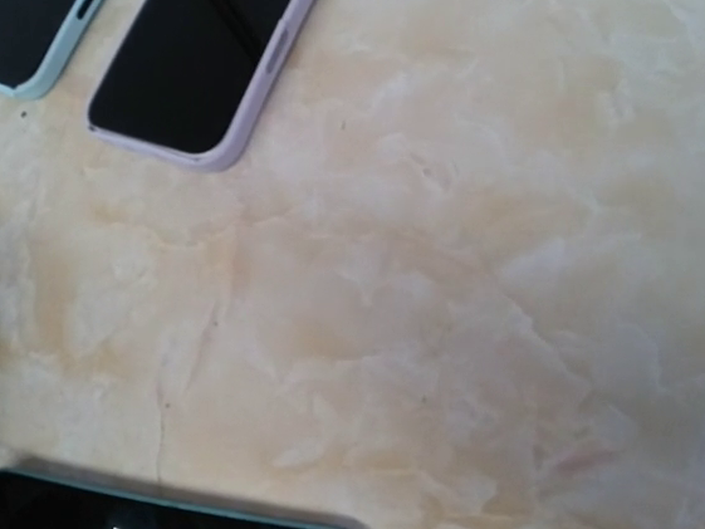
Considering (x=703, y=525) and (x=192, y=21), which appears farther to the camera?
(x=192, y=21)

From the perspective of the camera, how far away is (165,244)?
0.23 meters

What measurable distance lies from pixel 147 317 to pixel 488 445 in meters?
0.13

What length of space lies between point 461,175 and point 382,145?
3.1 centimetres

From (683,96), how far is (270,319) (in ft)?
0.53

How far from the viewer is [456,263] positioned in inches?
8.19

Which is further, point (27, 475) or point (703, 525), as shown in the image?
point (27, 475)

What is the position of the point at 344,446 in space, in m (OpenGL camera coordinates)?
(-0.002, -0.058, -0.200)

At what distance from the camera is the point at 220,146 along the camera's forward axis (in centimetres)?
22.8

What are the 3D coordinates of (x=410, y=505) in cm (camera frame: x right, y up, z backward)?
(1.8, -7.4, -19.0)

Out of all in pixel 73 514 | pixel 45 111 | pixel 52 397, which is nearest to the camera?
pixel 73 514

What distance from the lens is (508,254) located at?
0.672 ft

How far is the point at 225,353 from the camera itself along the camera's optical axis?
0.714 feet

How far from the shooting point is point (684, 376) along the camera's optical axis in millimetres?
182

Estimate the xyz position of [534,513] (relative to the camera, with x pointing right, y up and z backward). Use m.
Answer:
(0.055, -0.074, -0.181)

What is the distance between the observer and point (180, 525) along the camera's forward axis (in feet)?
0.64

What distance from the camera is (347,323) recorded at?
0.692 feet

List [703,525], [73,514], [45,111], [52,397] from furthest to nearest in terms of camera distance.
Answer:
[45,111] > [52,397] > [73,514] > [703,525]

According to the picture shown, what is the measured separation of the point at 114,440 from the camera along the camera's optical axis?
8.58 inches

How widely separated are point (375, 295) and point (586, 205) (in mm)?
76

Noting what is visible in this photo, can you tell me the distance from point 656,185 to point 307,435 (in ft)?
0.46

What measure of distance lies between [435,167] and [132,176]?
12.0 cm

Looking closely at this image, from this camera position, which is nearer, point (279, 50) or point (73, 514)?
point (73, 514)
